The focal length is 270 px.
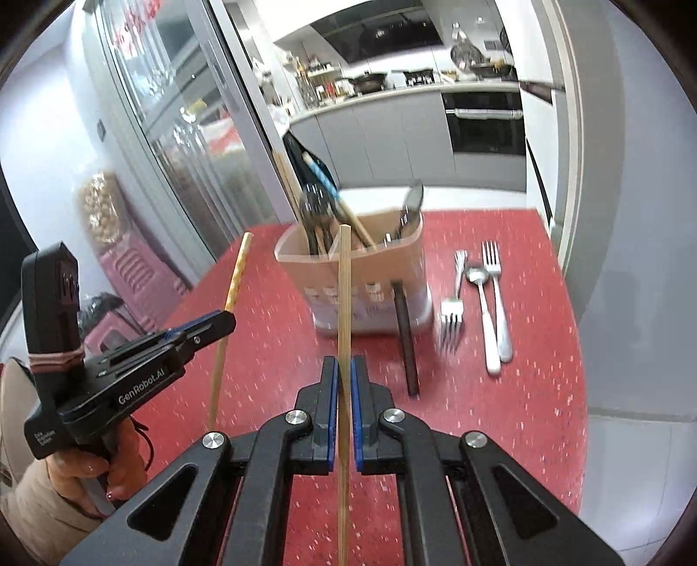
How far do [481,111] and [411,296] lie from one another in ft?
5.455

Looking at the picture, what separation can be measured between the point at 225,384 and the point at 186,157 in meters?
0.818

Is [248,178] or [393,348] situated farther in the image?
[248,178]

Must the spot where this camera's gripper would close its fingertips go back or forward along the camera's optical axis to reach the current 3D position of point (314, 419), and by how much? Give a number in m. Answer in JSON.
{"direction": "back", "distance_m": 0.049}

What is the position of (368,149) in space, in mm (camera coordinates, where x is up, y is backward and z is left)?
(1152, -1849, -208)

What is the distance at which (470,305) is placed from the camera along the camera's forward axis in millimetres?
313

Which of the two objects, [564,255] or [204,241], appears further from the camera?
[204,241]

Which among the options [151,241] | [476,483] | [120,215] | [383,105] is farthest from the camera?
[383,105]

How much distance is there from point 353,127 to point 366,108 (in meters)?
0.203

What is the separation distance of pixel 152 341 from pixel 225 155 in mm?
775

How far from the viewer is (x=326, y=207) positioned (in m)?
0.298

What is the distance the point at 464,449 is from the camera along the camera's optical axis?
0.200ft

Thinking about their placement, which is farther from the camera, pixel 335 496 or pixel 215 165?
pixel 215 165

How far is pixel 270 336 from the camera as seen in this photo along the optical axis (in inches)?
15.18

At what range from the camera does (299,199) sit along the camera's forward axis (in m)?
0.308

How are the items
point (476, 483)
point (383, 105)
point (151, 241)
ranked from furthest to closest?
1. point (383, 105)
2. point (151, 241)
3. point (476, 483)

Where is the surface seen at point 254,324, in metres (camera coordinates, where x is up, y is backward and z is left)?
(-0.044, -0.419, 0.141)

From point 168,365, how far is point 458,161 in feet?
6.419

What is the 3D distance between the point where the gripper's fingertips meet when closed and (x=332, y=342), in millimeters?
215

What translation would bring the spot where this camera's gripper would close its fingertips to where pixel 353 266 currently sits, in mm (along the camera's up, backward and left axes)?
(67, -128, -11)

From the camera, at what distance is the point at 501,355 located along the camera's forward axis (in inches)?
9.63

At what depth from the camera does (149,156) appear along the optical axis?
798 millimetres

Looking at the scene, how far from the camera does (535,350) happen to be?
0.234 metres

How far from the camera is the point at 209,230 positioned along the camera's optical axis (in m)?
1.062

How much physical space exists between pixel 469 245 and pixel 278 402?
36.7cm

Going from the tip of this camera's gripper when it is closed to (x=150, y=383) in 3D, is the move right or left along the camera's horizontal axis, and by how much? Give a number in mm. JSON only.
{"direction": "left", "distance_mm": 102}

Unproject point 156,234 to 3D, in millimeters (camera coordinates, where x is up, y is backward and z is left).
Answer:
(352, -1191, 1023)
